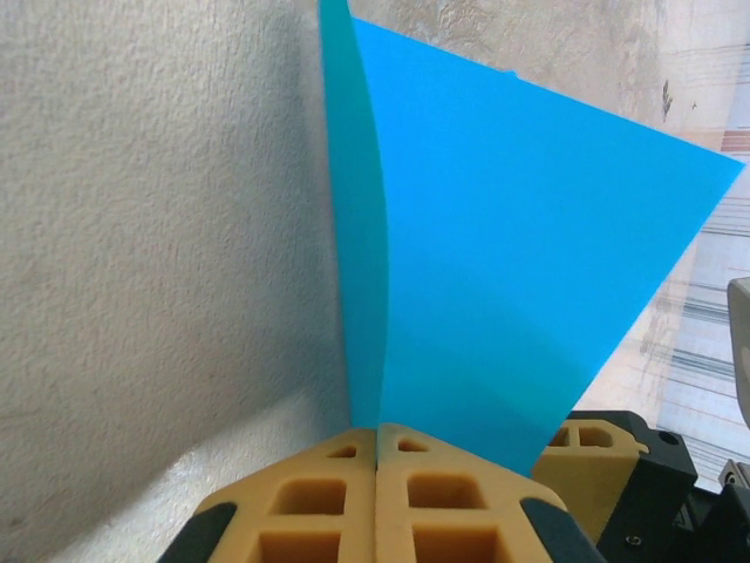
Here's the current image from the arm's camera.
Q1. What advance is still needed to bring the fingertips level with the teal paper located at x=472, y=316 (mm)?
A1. 25 mm

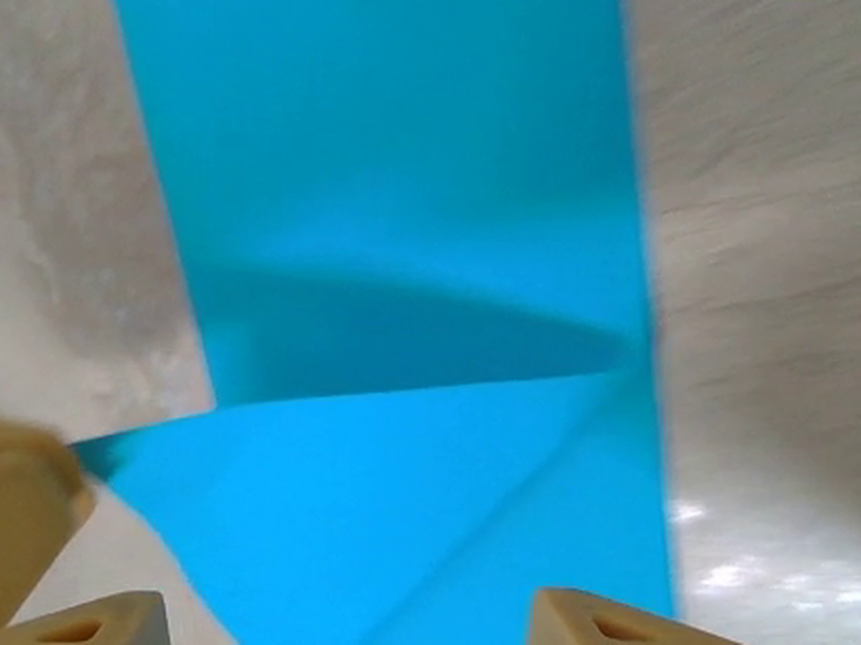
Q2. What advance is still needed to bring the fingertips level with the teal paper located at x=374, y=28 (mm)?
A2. 59 mm

